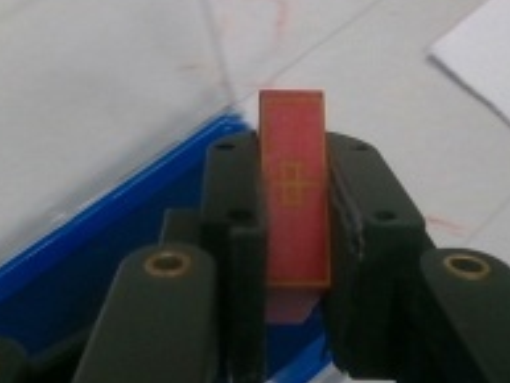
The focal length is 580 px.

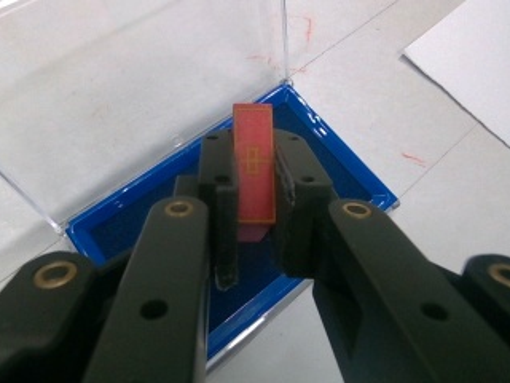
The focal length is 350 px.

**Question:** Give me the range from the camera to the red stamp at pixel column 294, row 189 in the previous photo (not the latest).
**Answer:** About 4.2 inches.

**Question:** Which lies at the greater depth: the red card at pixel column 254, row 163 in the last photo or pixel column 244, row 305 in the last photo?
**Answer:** Farther: pixel column 244, row 305 in the last photo

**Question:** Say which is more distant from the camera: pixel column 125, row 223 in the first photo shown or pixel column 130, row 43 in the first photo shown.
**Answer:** Pixel column 130, row 43 in the first photo shown, it's more distant.

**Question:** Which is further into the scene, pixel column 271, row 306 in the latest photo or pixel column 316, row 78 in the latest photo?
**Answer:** Pixel column 316, row 78 in the latest photo, I'd say.

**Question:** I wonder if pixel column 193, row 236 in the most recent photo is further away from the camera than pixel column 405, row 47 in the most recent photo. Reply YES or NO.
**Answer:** NO

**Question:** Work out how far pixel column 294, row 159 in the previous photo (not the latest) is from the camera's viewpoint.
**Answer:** Approximately 4.2 inches.

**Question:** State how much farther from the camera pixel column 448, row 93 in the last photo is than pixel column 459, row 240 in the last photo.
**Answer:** About 1.2 inches.

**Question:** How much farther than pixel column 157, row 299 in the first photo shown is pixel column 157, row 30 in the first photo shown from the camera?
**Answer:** Just about 6.0 inches.

